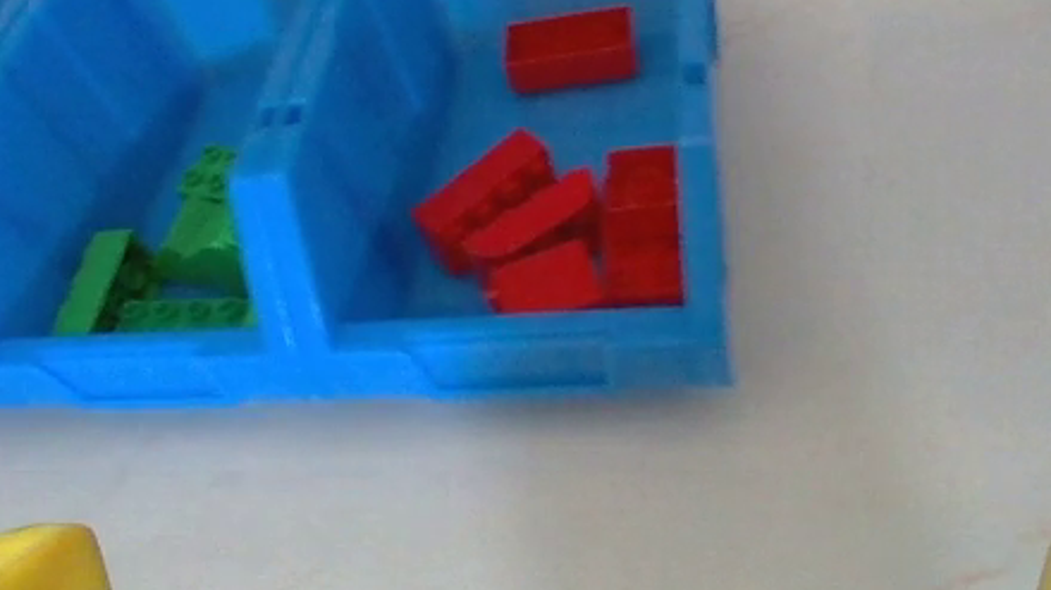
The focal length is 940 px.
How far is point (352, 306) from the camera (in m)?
0.357
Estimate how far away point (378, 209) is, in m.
0.383
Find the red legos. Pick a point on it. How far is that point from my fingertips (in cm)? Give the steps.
Where the fingertips would meet: pixel (572, 576), depth ~ 9.4 cm
Red legos: pixel (557, 225), depth ~ 37.7 cm
Ahead = object depth - fingertip depth = 37.7 - 9.4 = 28.3 cm
Right of the fingertips ~ -0.2 cm
Down from the fingertips ~ -4.0 cm
Straight-line distance = sqrt(ahead**2 + right**2 + down**2) = sqrt(28.3**2 + (-0.2)**2 + (-4.0)**2) = 28.6 cm
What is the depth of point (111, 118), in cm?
45.5
